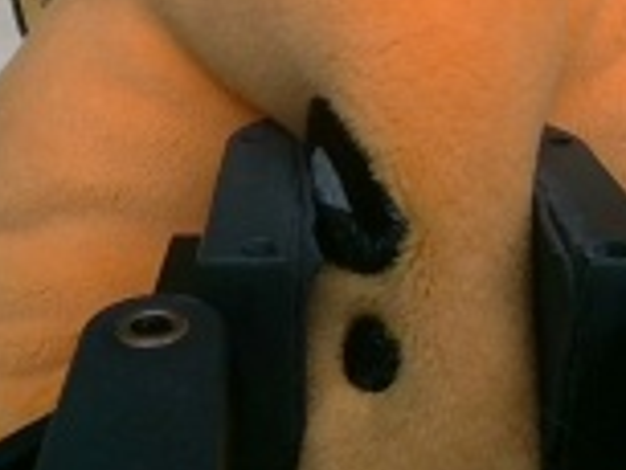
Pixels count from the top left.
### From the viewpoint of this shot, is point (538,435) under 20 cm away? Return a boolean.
True

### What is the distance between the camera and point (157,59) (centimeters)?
Close to 10.0 cm.

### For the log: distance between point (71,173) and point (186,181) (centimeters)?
Somewhere around 1.3 cm.

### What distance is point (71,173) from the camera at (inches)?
3.9 in, roughly.

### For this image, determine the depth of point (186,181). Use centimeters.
Roughly 10.0 cm.

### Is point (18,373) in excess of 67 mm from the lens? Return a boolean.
True

